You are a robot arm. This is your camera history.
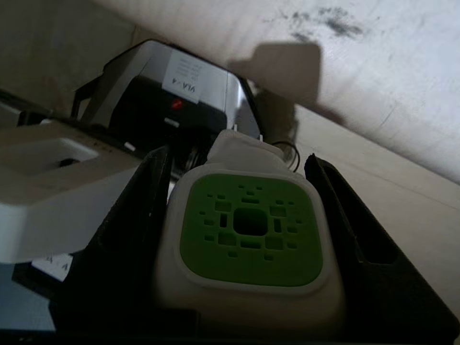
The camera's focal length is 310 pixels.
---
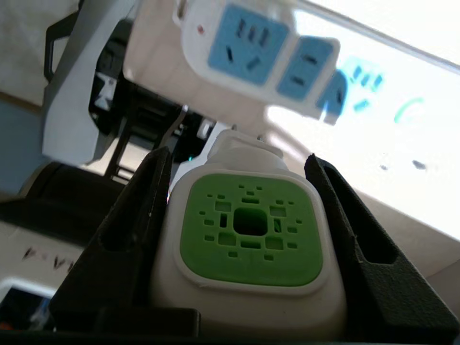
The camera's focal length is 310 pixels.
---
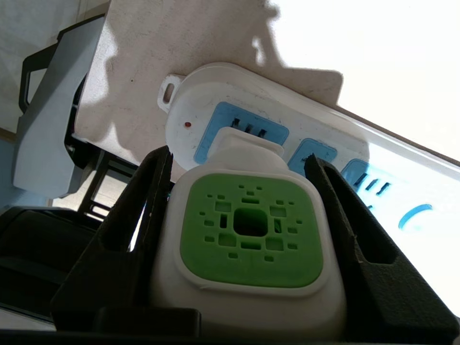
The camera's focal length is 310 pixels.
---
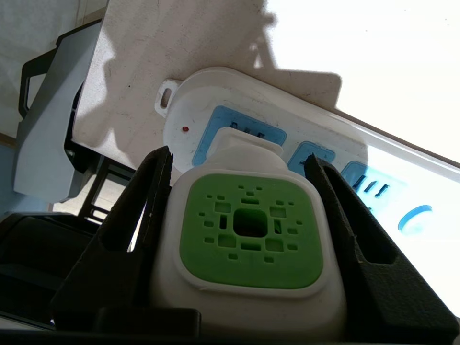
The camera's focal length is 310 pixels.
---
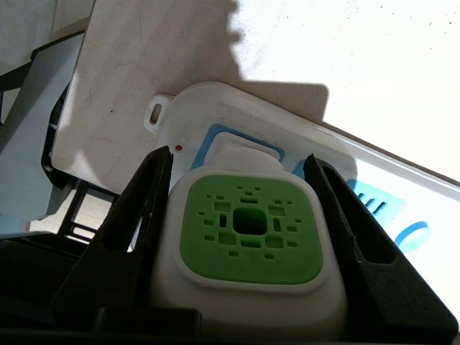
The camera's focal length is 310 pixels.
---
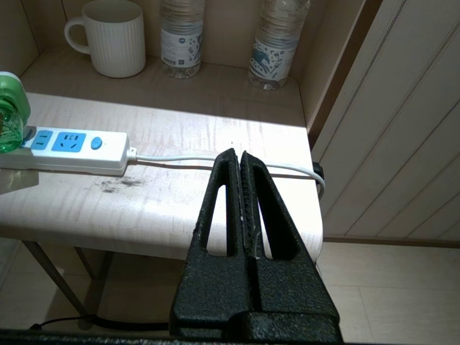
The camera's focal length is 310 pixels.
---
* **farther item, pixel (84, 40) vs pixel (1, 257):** Pixel (1, 257)
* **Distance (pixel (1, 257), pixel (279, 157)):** 98.8 centimetres
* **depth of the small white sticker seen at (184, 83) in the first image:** 73.4 centimetres
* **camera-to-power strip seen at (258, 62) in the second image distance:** 17.4 centimetres
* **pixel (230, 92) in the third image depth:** 13.3 centimetres
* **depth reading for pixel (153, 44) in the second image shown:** 19.1 centimetres
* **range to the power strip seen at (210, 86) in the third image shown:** 13.3 centimetres
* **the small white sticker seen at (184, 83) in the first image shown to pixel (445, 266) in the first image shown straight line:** 87.2 centimetres
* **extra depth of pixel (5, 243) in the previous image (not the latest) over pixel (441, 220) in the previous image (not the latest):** 21.7 centimetres
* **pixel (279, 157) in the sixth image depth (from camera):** 43.1 centimetres
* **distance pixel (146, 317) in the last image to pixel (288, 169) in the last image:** 72.2 centimetres
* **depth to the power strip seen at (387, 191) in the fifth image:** 14.3 centimetres
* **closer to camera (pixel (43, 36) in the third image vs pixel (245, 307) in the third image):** Pixel (245, 307) in the third image
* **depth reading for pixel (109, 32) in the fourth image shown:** 13.9 centimetres
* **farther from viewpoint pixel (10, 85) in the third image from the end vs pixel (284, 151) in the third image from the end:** Pixel (10, 85) in the third image from the end
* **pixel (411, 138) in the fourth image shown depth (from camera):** 15.8 centimetres
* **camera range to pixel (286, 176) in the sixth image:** 41.5 centimetres
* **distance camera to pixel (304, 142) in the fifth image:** 13.8 centimetres
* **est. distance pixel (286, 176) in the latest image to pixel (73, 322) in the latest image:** 80.4 centimetres
